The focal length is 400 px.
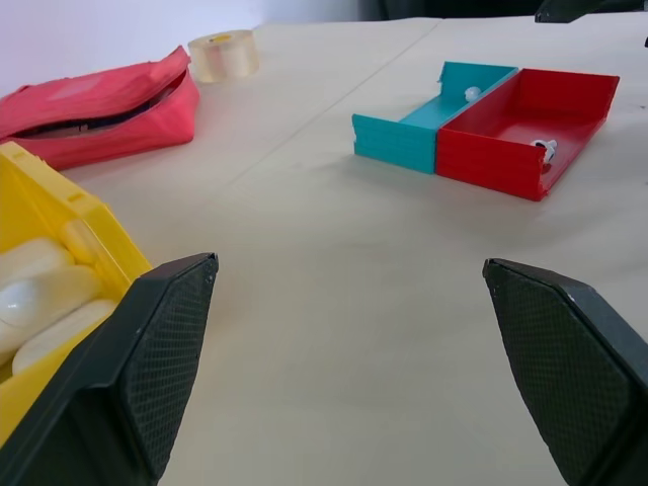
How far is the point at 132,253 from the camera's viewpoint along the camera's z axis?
0.191 metres

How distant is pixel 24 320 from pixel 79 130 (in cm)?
28.4

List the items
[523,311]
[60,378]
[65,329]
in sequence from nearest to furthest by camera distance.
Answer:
1. [60,378]
2. [523,311]
3. [65,329]

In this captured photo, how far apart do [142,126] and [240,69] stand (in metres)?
0.251

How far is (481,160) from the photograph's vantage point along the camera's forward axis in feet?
0.910

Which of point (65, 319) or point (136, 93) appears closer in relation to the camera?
point (65, 319)

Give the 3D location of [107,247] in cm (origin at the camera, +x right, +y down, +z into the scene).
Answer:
(-10.1, 0.2, 18.6)

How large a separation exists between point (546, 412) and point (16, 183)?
0.312m

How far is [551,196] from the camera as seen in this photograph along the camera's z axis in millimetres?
268

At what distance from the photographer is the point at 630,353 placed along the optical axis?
6.0 cm

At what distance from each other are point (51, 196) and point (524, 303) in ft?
0.752

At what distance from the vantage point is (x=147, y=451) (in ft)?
0.203

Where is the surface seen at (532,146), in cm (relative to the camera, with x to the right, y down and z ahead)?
(12.9, -6.1, 24.6)

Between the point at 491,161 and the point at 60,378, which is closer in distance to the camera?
the point at 60,378

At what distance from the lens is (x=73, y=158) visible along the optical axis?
41.4 cm

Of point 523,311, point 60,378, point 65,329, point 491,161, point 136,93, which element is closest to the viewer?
point 60,378

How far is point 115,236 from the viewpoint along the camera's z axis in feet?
0.621

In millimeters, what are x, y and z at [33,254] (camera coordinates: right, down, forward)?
(-174, 6, 235)

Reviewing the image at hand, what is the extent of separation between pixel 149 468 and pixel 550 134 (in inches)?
14.46

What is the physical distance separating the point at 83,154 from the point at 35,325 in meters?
0.267

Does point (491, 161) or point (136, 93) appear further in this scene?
point (136, 93)

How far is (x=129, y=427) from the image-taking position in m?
0.060

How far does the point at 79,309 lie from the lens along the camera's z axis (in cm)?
21.0
